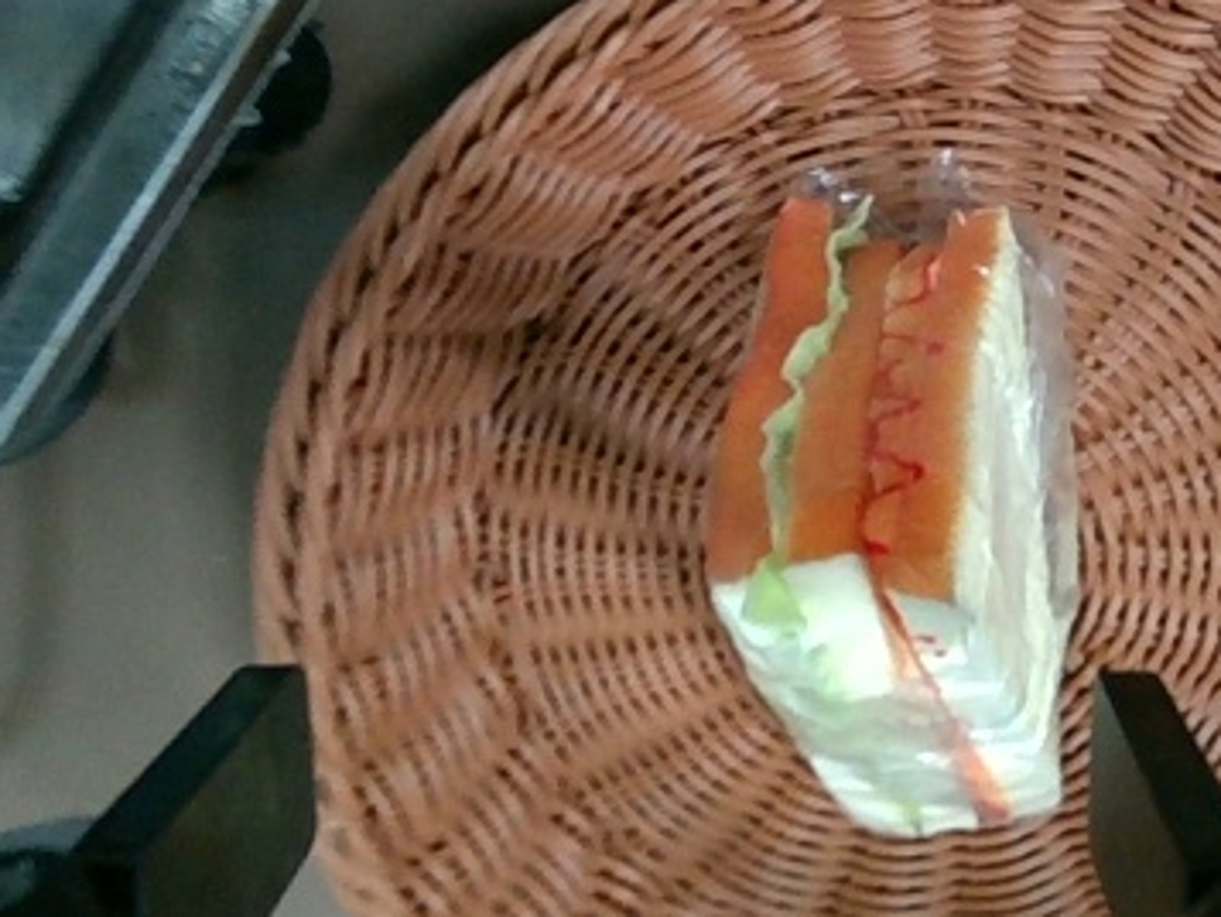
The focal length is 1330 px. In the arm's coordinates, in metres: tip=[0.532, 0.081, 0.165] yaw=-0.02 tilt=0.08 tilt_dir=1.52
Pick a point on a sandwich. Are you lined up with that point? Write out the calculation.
Sandwich: at (887, 597)
Where the gripper would land: (728, 591)
Offset right in the picture ≈ 0.024 m
Offset up in the picture ≈ 0.000 m
Picture right, in the arm's axes = (cos(yaw), sin(yaw)) = (cos(-0.02), sin(-0.02)) = (1.000, -0.020)
Picture up, in the arm's axes = (-sin(yaw), cos(yaw)) = (0.020, 1.000)
Move = offset right · picture right + offset up · picture up = 0.024 · (1.000, -0.020) + 0.000 · (0.020, 1.000) = (0.024, 0.000) m
Target = tip + move = (0.532, 0.081) + (0.024, 0.000) = (0.556, 0.081) m
Distance to move = √(0.024² + 0.000²) = 0.024 m
Lined up (within 0.02 m)? 0.024 ≥ 0.02, so no
